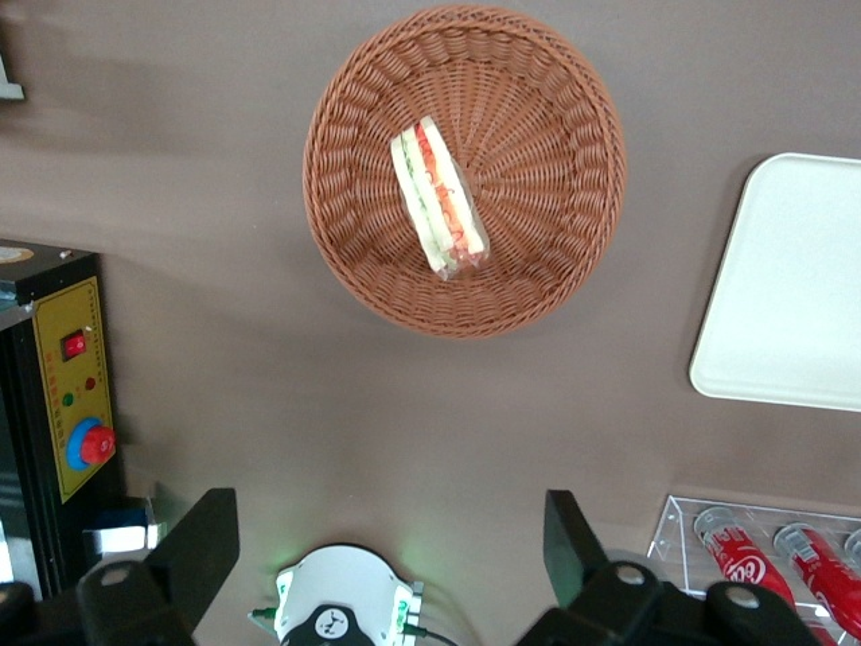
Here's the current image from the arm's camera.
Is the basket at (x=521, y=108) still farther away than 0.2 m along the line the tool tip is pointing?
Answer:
yes
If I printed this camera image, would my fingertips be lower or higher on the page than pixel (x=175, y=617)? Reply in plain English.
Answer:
The fingertips are higher in the camera image.
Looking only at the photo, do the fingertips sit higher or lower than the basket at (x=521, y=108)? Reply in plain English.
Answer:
In the photo, the fingertips appear lower than the basket at (x=521, y=108).
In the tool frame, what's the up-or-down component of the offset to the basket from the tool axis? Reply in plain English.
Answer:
Should be 0.20 m up.
